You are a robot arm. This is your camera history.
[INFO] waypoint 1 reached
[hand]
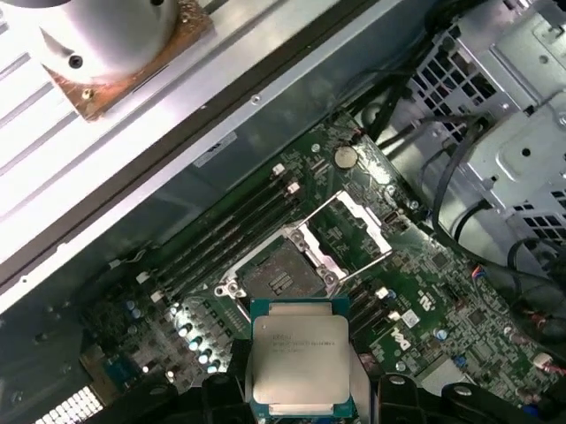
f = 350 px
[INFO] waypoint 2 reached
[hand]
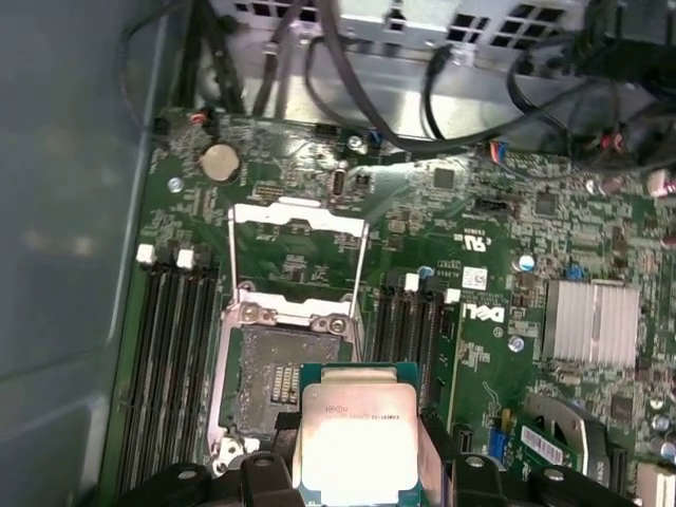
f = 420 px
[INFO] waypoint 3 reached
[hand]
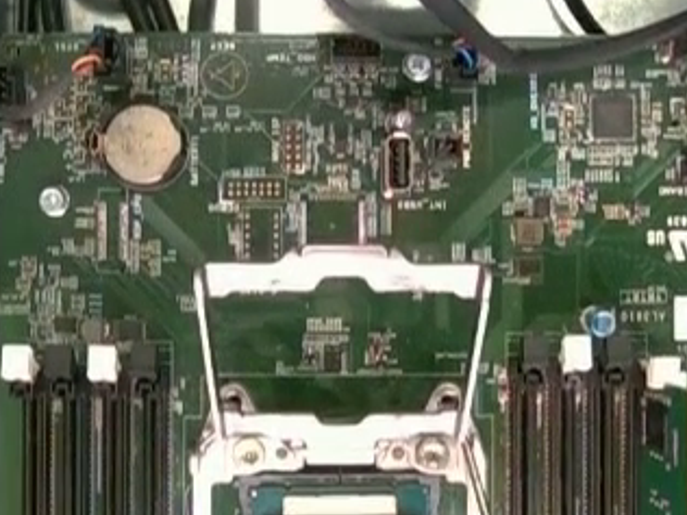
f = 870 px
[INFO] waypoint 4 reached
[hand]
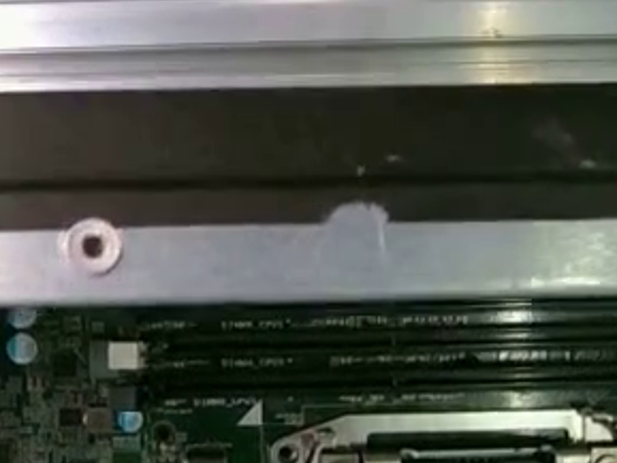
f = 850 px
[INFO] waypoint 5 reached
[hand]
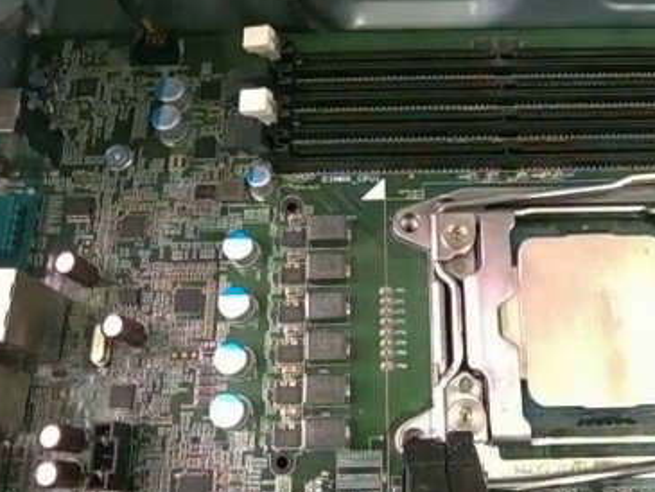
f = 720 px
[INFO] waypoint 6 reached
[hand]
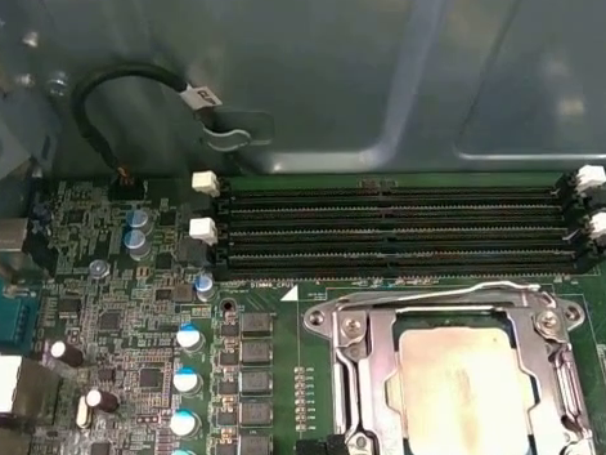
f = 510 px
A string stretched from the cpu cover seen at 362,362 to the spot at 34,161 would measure 12.6 cm.
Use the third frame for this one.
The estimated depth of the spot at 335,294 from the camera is 22.4 cm.
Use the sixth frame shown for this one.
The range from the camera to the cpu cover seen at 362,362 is 17.1 cm.
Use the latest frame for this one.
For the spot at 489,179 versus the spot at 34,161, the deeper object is the spot at 489,179.
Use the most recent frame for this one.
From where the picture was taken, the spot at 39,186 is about 20.6 cm away.
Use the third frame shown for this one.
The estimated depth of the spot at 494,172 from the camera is 22.6 cm.
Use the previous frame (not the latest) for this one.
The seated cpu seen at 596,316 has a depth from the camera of 17.3 cm.
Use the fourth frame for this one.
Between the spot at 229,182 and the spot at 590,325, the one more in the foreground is the spot at 229,182.
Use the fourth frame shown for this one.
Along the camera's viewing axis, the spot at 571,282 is 7.8 cm out.
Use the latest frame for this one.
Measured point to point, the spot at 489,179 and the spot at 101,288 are 15.9 cm apart.
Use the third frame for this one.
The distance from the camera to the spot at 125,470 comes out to 22.1 cm.
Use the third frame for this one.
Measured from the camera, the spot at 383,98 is 22.6 cm away.
